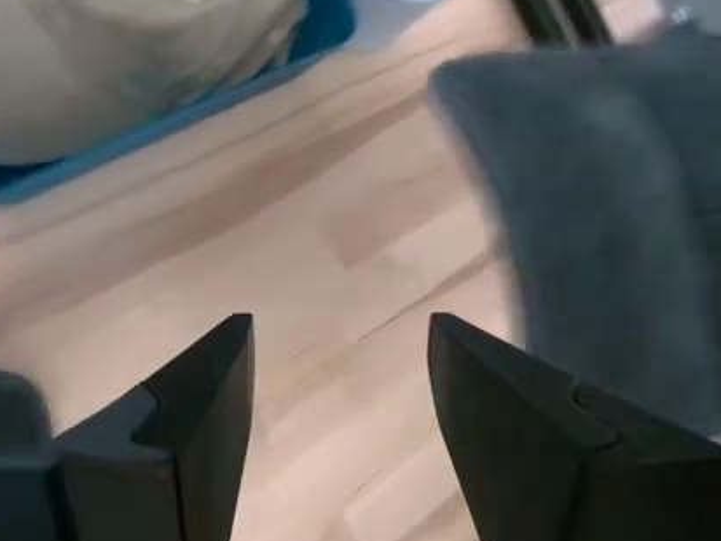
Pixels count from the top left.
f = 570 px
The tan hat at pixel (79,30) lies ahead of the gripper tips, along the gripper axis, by 22.1 cm.
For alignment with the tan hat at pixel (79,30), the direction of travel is left.
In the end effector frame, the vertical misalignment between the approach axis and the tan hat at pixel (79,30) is 6.1 cm up.
